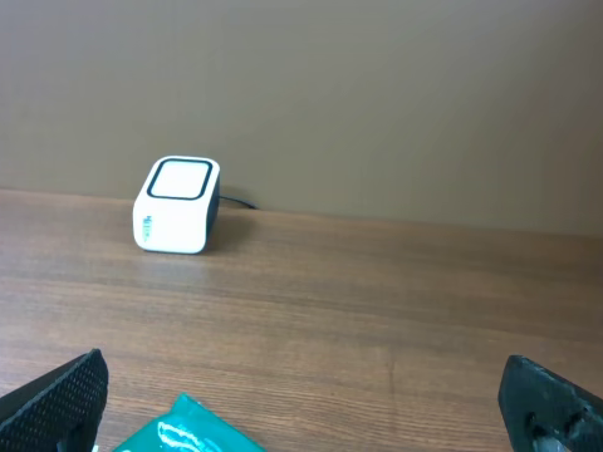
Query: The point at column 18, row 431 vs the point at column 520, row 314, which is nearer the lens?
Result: Looks like the point at column 18, row 431.
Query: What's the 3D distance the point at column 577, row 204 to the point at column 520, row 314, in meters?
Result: They're about 0.28 m apart.
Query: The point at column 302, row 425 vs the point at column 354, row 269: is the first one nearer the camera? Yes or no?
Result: yes
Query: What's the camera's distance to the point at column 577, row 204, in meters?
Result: Close to 0.61 m.
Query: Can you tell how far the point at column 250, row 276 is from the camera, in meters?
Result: Somewhere near 0.47 m.
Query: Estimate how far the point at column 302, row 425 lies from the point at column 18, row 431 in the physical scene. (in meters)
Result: About 0.26 m, straight-line.
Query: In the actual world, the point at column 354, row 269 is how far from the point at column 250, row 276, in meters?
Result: Somewhere around 0.13 m.
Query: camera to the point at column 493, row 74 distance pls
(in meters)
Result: It's about 0.54 m away.
